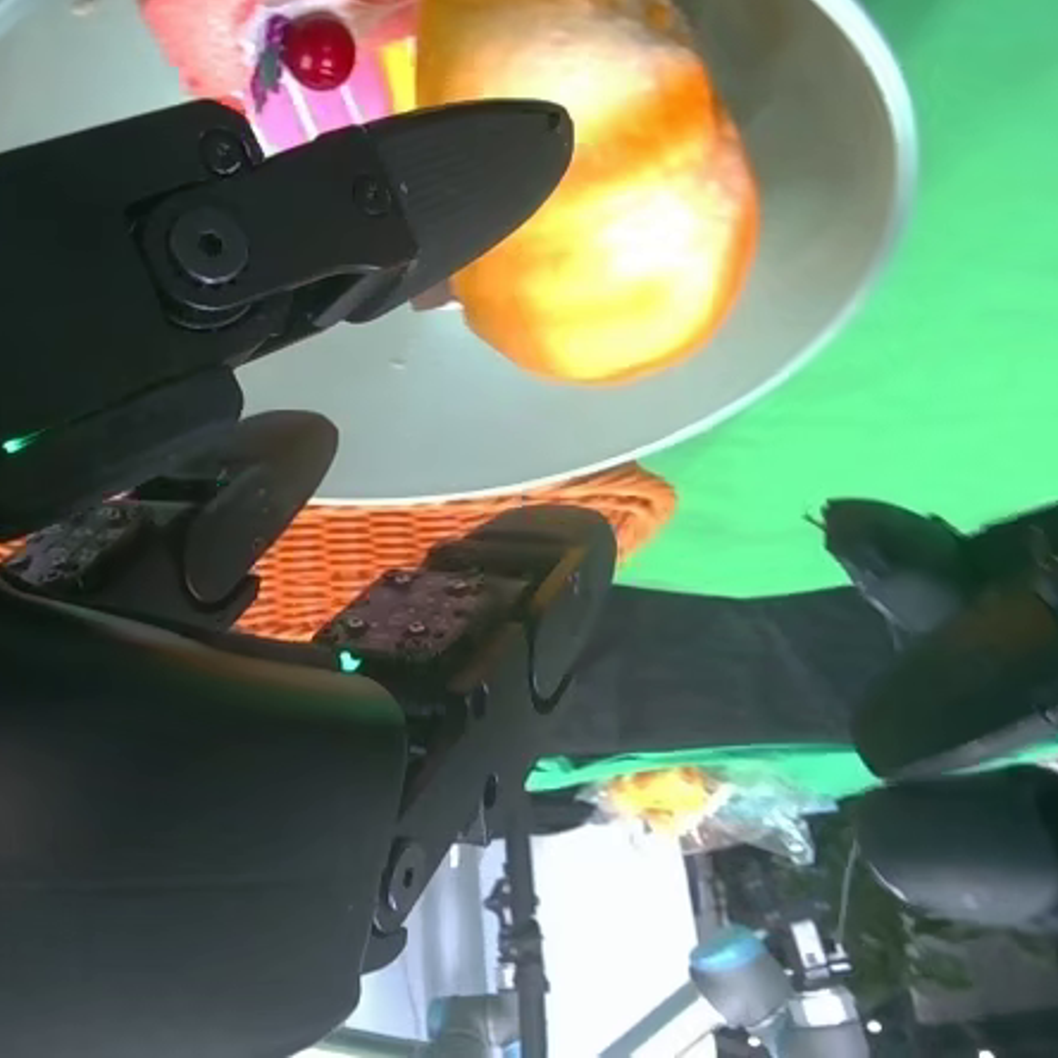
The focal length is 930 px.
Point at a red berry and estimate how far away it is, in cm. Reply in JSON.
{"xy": [315, 44], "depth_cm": 17.3}
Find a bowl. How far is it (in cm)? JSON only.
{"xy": [446, 408], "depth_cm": 30.4}
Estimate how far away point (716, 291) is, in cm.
16.7
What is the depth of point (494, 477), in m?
0.29
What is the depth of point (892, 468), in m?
0.53
